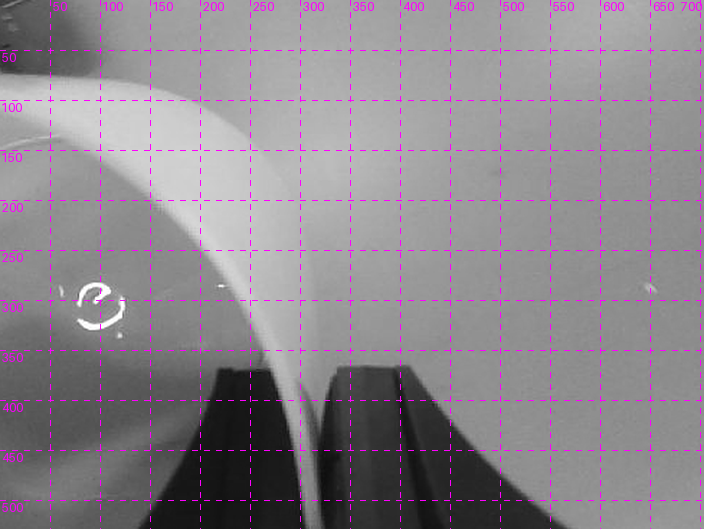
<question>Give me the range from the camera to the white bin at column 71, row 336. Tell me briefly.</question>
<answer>18.2 cm or so.</answer>
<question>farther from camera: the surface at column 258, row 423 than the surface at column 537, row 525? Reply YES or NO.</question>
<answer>YES</answer>
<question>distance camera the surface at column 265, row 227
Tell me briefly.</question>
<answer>Roughly 15.9 cm.</answer>
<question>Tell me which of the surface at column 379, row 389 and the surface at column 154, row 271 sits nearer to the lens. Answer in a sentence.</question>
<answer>The surface at column 379, row 389 is closer.</answer>
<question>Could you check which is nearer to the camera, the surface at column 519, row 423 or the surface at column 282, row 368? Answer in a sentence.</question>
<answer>The surface at column 282, row 368 is nearer.</answer>
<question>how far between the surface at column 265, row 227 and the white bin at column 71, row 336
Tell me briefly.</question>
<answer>About 6.4 cm.</answer>
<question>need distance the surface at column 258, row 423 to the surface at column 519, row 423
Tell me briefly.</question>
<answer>Roughly 111.1 cm.</answer>
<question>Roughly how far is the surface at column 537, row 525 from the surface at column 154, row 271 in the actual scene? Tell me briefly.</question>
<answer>~12.8 cm</answer>
